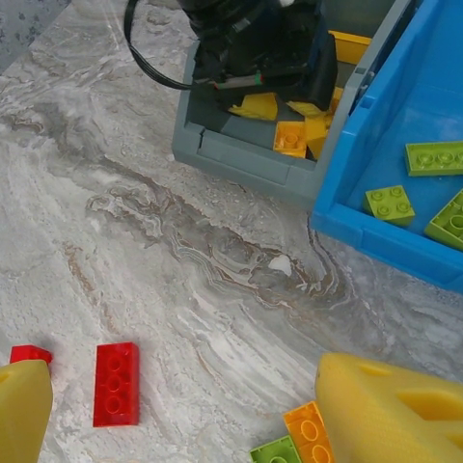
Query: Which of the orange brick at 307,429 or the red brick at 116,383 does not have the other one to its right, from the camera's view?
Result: the orange brick
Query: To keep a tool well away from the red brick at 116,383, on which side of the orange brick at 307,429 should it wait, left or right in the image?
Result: right
